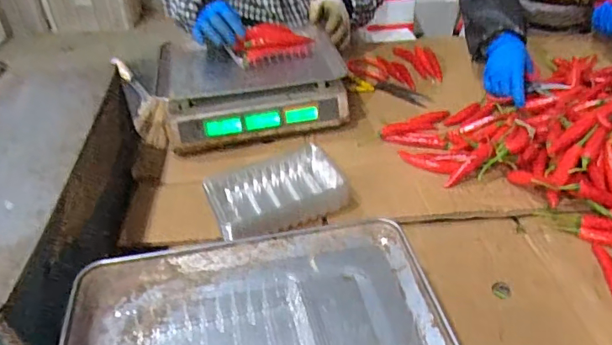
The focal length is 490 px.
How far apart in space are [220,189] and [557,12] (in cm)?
88.0

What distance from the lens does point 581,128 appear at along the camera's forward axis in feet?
2.297

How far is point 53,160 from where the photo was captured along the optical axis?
1.933 ft

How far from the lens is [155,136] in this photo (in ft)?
2.901

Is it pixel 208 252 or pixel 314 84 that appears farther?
pixel 314 84

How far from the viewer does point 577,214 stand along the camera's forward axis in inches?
26.63

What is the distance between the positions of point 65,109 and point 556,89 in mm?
796

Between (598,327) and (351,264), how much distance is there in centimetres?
29.9

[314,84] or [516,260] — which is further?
[314,84]

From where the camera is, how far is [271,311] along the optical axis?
0.447 meters

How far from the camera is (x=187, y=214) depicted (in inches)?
28.72

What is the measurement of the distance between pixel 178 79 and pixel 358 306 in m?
0.565

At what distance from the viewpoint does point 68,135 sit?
624mm

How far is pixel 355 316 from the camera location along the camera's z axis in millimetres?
442

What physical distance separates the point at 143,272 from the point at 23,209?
0.153 m

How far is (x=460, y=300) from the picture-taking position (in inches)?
23.03

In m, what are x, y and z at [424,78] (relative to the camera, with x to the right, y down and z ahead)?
(0.246, -0.194, 1.007)

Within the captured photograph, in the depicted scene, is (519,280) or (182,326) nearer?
(182,326)

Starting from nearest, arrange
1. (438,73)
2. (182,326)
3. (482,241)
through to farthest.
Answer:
(182,326)
(482,241)
(438,73)

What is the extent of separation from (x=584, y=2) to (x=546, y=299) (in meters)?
0.785

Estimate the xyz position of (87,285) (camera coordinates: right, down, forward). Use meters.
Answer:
(-0.210, 0.108, 0.464)

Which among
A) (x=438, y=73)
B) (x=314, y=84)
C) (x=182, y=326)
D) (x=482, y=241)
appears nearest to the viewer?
(x=182, y=326)

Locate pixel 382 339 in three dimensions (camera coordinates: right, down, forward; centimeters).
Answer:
(6.7, 14.5, 42.2)
